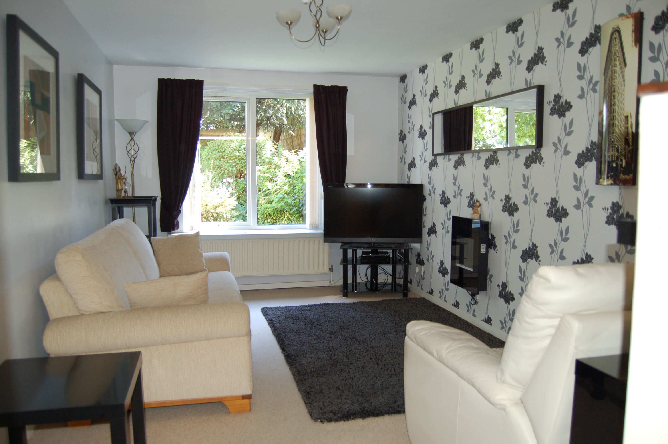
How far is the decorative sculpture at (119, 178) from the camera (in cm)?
468.7
